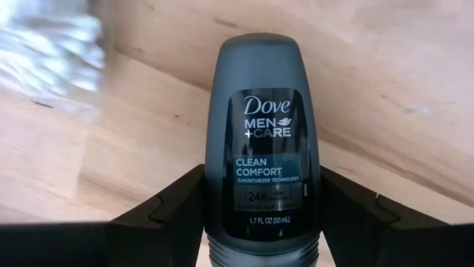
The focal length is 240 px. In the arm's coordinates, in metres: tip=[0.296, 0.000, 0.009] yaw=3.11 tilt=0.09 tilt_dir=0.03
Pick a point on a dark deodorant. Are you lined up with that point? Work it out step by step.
Dark deodorant: at (264, 141)
Spot straight below the gripper: (261, 177)
Error right in the picture ≈ 0.000 m
Error up in the picture ≈ 0.026 m
Picture right, in the arm's axes = (cos(yaw), sin(yaw)) = (cos(3.11), sin(3.11)) = (-1.000, 0.032)
Picture up, in the arm's axes = (-sin(yaw), cos(yaw)) = (-0.032, -1.000)
Move = error right × picture right + error up × picture up = 0.000 × (-1.000, 0.032) + 0.026 × (-0.032, -1.000) = (-0.001, -0.026) m
Target = tip + move = (0.296, 0.000) + (-0.001, -0.026) = (0.295, -0.026) m
Distance to move = √((-0.001)² + (-0.026)²) = 0.026 m
Lined up (within 0.02 m)? 0.026 ≥ 0.02, so no
